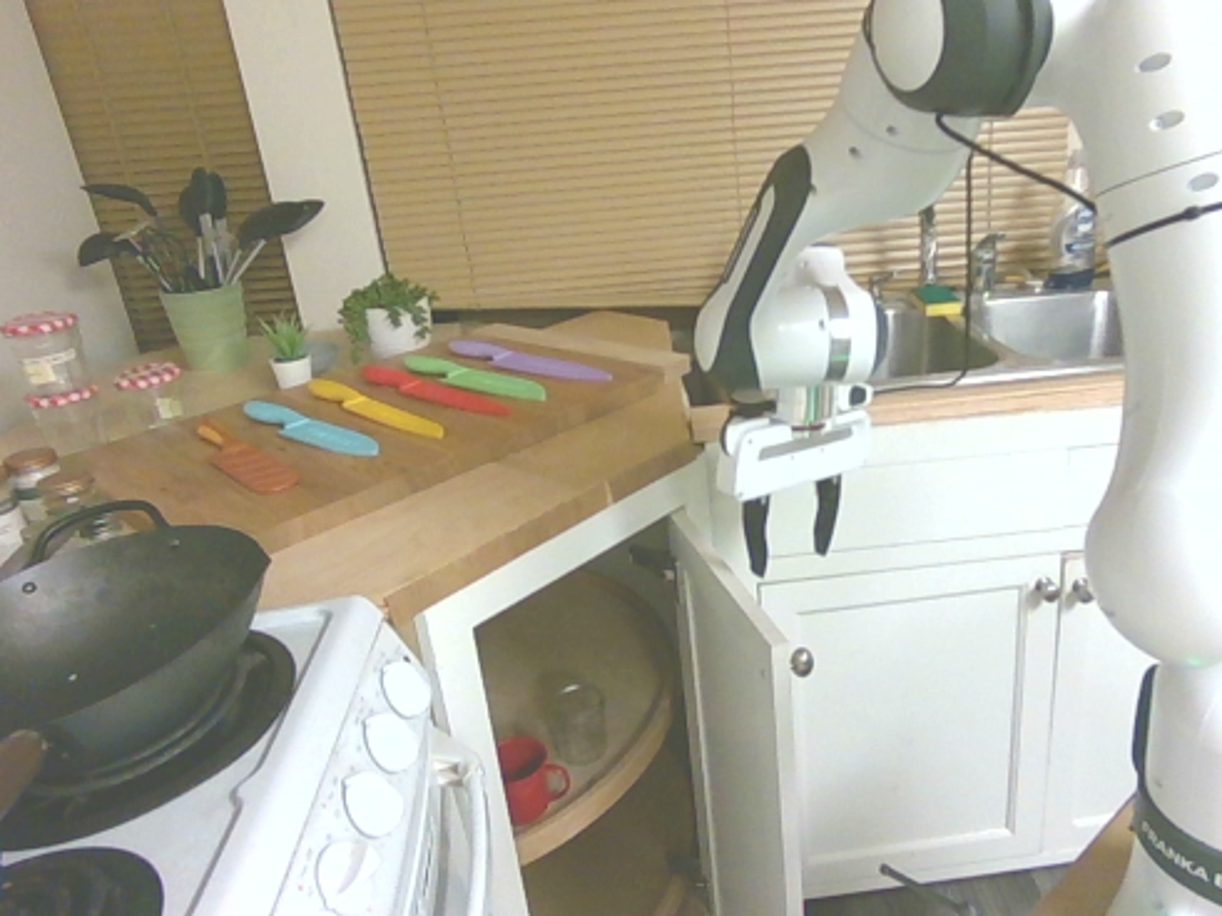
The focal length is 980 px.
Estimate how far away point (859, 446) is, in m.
1.108
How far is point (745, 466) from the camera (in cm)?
100.6
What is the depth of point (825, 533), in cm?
111.7
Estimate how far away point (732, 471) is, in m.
1.001
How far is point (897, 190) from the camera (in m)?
0.742
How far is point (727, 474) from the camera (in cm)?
100.8
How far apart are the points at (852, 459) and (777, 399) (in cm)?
14.1
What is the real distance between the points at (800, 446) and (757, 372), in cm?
17.8
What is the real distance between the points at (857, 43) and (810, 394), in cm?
39.0
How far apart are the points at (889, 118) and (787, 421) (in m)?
0.398
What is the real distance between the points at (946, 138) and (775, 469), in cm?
42.5
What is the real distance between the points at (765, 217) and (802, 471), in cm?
34.0
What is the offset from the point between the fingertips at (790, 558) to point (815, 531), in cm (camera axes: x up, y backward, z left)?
2.9, -1.9, -3.0
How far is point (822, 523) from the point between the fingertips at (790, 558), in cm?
5.4
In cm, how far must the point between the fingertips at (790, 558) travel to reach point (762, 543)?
6.3
